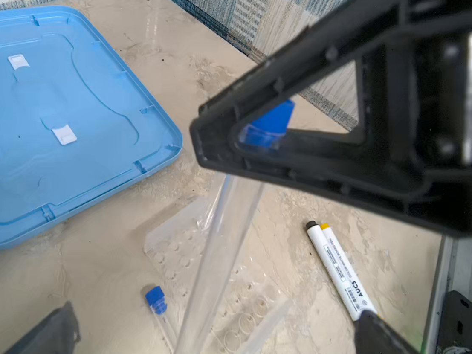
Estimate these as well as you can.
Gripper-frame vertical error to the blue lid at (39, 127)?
down by 3.1 cm
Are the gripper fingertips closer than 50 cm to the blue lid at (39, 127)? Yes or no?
yes
